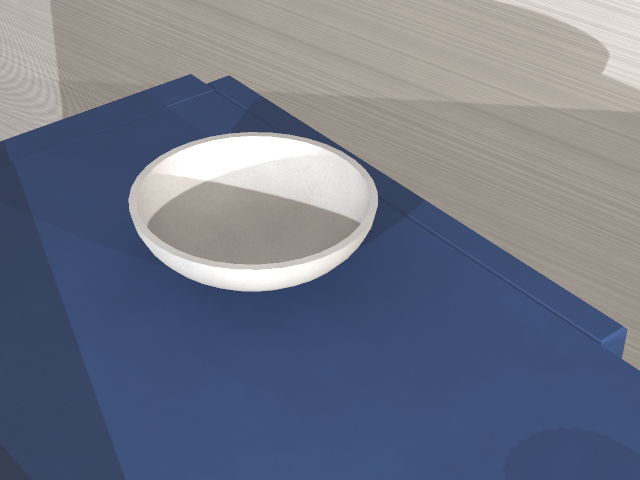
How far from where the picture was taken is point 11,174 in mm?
533

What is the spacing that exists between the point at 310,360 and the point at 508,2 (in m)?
0.40

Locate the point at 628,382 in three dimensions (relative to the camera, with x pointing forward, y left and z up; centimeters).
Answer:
(43.6, -10.1, -4.7)

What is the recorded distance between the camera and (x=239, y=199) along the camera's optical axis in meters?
0.51

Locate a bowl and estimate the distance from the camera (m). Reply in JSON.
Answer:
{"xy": [253, 209], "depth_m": 0.508}

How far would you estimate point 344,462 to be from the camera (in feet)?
1.33

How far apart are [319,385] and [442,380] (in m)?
0.04

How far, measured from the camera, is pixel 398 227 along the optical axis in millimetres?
507

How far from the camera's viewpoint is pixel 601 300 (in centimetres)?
83.3

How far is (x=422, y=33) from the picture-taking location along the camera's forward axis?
0.83m

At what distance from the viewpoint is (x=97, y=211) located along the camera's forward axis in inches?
20.19

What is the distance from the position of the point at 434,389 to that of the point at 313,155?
0.12m

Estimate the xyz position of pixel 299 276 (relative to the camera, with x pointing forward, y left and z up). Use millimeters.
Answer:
(450, 7, -12)

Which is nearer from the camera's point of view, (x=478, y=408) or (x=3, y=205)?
(x=478, y=408)

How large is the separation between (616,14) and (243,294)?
354 mm

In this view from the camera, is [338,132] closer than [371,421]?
No

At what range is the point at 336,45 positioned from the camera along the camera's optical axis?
88.0cm

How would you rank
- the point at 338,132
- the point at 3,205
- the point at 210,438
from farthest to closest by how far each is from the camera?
the point at 338,132, the point at 3,205, the point at 210,438
